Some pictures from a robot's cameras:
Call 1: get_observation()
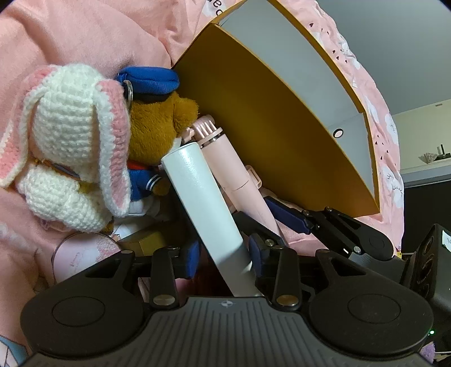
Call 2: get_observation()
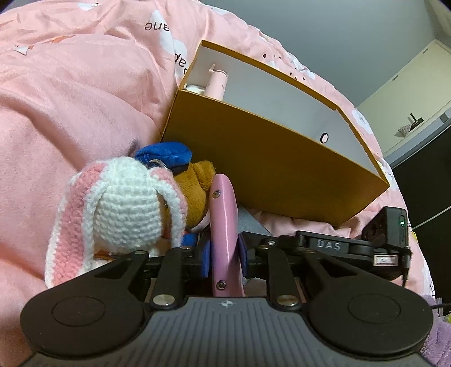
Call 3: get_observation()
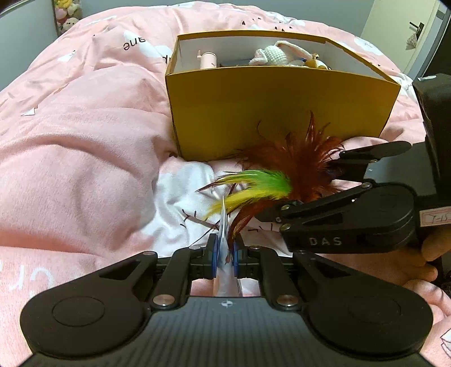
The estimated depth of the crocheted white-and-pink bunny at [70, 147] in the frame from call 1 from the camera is 0.081 metres.
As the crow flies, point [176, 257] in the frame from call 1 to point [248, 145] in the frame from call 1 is 0.141 metres.
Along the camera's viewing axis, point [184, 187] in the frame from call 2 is 0.151 metres out.
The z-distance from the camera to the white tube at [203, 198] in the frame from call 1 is 0.129 metres.
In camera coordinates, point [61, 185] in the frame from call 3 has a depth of 0.113 metres.
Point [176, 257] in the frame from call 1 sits 0.097 metres from the camera.
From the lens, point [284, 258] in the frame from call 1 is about 0.088 metres away.
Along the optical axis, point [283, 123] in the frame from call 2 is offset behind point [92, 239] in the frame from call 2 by 0.311 metres.
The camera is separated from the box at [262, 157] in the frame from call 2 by 0.197 metres.
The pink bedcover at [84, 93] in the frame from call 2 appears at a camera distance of 0.120 metres.
